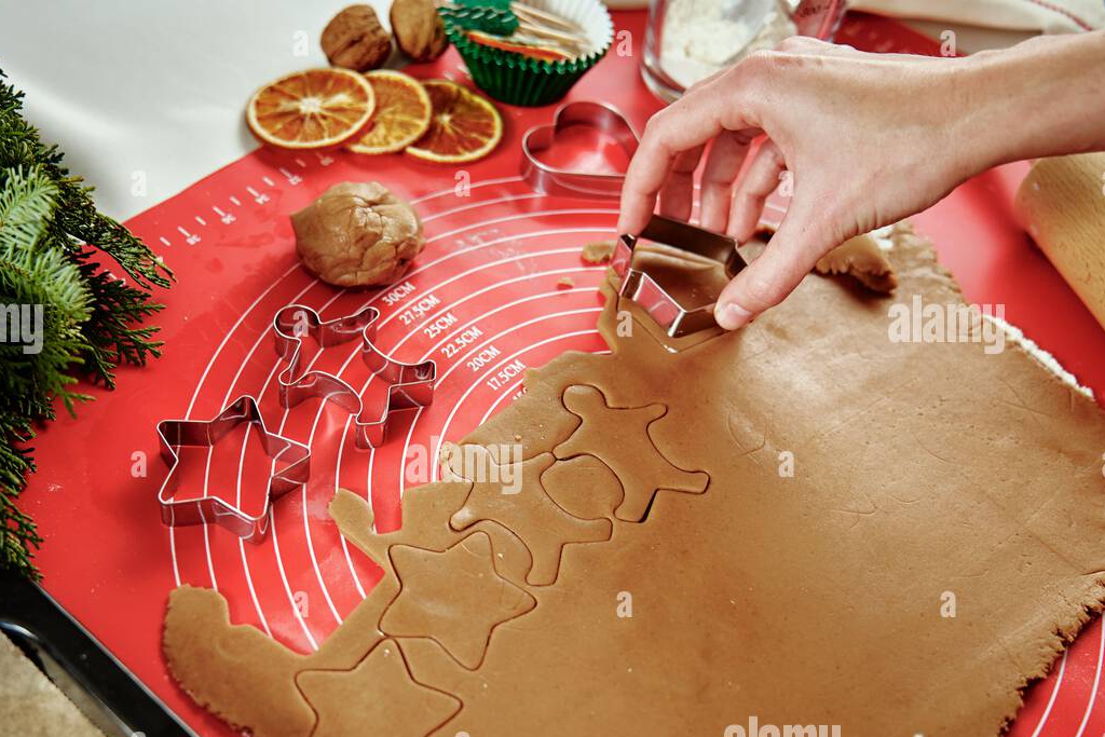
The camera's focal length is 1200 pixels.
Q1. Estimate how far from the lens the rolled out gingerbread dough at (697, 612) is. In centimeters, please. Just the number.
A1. 39.1

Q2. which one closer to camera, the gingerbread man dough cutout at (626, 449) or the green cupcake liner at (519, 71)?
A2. gingerbread man dough cutout

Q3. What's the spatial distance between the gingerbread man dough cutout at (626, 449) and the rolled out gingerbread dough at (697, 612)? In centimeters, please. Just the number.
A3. 6.8

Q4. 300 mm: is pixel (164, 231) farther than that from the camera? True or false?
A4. True

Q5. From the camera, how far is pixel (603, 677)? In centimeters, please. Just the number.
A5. 37.7

